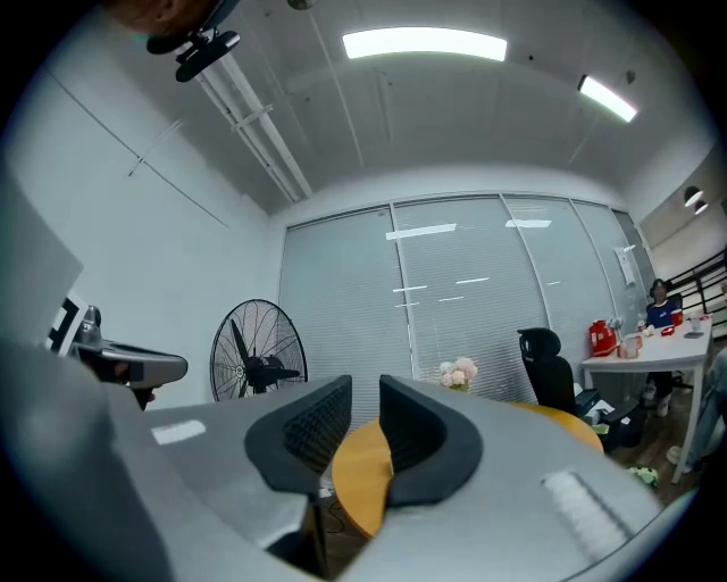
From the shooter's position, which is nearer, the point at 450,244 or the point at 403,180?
the point at 450,244

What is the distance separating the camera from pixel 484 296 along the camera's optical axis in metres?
1.118

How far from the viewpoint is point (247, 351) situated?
822mm

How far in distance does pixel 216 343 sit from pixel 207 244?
0.747m

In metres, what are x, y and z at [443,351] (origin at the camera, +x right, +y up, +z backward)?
(0.546, -0.426, -1.073)

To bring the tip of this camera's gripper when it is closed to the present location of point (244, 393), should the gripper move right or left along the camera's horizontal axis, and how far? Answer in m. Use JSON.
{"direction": "left", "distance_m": 0.652}

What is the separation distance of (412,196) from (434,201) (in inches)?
8.36

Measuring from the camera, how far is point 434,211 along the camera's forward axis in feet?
4.634

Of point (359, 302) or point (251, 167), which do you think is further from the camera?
point (251, 167)

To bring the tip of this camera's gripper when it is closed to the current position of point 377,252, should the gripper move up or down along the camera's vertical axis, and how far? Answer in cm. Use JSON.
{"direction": "up", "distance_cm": 35.8}

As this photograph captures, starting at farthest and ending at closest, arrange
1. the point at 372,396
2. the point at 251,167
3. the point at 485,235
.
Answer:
the point at 251,167 > the point at 485,235 > the point at 372,396

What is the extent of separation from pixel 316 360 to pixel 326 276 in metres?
0.686

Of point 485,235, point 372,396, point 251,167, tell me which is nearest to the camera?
point 372,396

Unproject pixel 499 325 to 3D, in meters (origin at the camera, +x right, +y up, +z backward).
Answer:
(0.976, -0.260, -1.035)

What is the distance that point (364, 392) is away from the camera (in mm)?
1098

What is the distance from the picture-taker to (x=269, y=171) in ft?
4.404

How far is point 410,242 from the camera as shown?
1366 millimetres

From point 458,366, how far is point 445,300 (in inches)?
28.96

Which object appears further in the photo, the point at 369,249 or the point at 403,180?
the point at 403,180

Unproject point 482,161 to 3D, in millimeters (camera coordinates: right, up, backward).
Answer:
(1384, 1491, -1489)

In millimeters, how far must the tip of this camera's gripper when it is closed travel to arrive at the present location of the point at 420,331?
1144

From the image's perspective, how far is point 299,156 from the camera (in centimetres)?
177.5

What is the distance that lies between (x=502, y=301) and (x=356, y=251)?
1236mm

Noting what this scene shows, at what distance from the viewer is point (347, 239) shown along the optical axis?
150.7cm

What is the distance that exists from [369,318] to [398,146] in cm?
213.6

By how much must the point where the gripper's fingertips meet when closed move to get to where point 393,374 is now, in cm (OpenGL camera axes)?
(21.3, -53.2, -99.4)

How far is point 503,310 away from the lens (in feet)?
3.460
